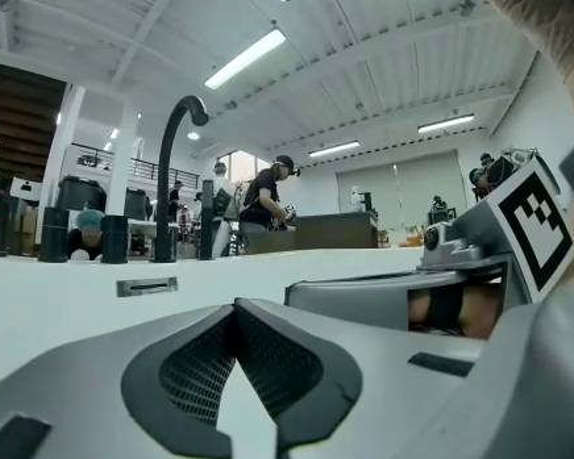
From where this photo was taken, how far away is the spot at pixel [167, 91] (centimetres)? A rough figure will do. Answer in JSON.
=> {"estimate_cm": 213}
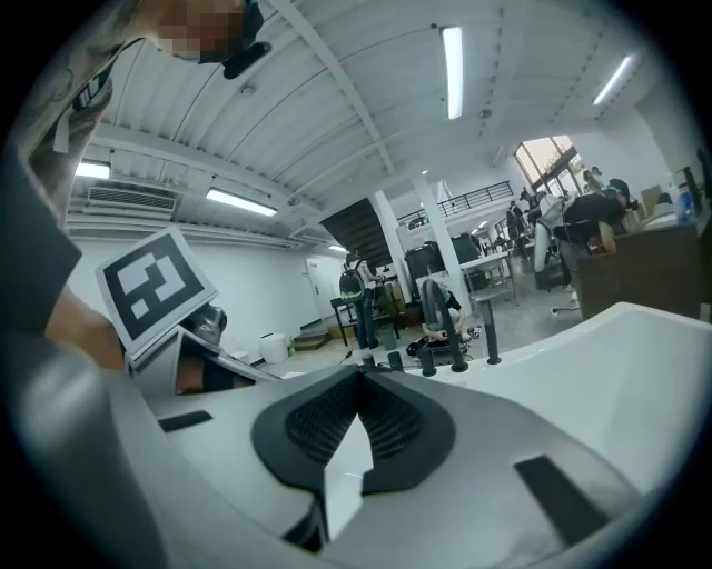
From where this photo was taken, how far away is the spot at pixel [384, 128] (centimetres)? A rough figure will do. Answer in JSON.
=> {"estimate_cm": 177}
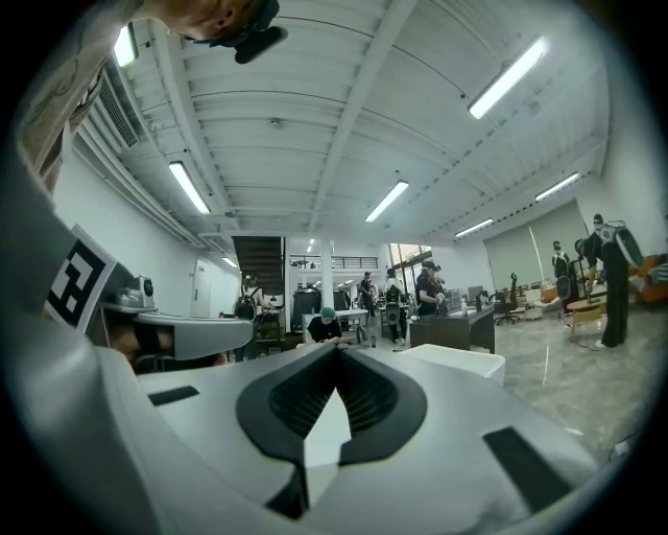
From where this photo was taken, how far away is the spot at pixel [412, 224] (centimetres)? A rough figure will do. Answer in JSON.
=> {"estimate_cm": 373}
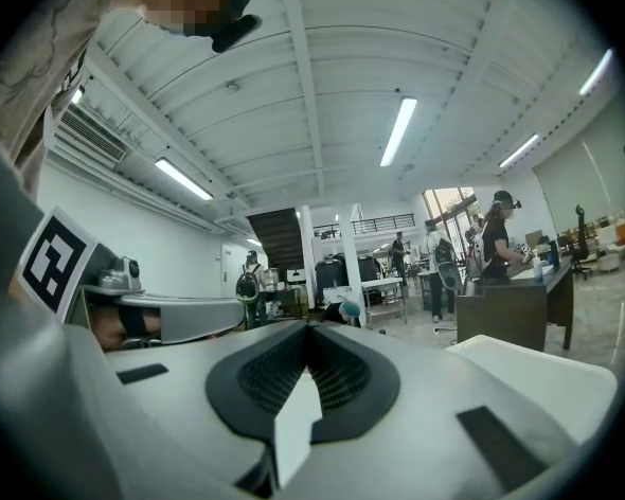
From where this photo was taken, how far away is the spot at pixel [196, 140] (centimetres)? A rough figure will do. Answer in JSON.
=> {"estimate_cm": 149}
